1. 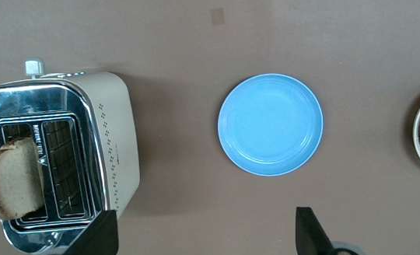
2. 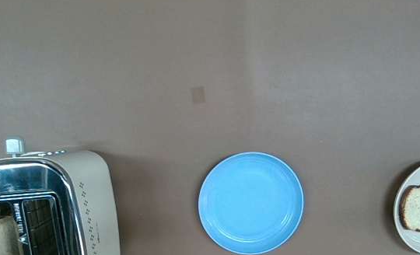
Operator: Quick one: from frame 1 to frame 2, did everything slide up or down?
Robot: Down.
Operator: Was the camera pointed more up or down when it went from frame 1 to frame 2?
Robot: Up.
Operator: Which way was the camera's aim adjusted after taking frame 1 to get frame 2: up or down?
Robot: Up.
